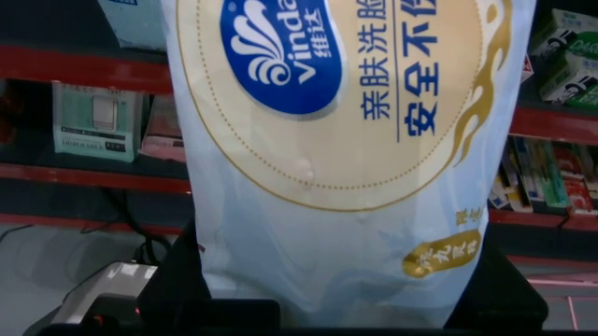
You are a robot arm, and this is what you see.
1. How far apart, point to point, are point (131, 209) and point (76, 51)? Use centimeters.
82.7 cm
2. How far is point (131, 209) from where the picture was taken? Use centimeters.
105.3 cm
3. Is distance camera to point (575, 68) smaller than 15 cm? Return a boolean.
false
